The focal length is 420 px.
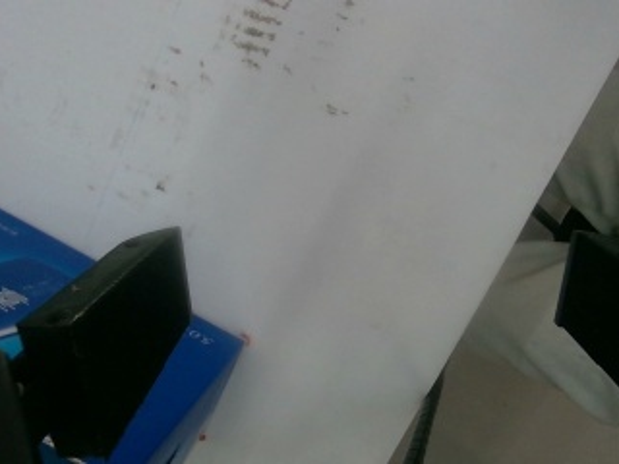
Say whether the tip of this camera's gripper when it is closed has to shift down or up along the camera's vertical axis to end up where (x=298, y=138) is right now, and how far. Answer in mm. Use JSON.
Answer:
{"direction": "up", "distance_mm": 77}

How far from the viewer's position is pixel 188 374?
267mm

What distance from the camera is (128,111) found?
0.328 m

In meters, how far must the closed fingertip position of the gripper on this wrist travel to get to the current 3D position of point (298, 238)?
0.208

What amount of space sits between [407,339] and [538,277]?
0.686 feet

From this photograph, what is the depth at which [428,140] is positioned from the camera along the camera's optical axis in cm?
29.8

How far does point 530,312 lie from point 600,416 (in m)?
0.134

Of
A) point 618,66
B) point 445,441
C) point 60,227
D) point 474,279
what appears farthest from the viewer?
point 445,441

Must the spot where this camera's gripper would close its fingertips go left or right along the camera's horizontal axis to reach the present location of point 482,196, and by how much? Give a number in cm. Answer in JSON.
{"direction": "right", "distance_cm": 11.0}

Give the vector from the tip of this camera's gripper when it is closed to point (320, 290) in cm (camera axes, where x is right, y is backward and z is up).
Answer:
(-0.7, -20.9, -3.8)

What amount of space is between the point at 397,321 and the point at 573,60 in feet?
0.730

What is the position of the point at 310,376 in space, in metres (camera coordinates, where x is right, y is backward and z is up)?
(0.001, -0.331, -0.114)

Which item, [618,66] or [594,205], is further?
[618,66]

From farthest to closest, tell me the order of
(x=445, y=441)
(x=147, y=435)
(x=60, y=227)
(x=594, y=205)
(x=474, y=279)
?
(x=445, y=441)
(x=594, y=205)
(x=60, y=227)
(x=474, y=279)
(x=147, y=435)

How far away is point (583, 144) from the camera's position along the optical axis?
1.342 ft

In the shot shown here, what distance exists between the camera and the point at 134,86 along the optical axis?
32.5 centimetres

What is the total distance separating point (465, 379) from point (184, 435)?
2.861 feet

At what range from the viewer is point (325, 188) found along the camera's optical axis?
31.3cm

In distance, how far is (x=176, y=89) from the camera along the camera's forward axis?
32.0cm

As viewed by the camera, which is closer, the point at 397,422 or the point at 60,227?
the point at 397,422

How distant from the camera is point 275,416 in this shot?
0.339 m

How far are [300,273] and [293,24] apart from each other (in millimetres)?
183

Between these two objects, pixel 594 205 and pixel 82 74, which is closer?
pixel 82 74

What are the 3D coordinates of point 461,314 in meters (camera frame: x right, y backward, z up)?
(0.114, -0.309, -0.062)

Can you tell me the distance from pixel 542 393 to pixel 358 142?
942mm

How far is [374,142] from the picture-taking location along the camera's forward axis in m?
0.304

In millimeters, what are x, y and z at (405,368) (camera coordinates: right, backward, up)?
(74, -320, -105)
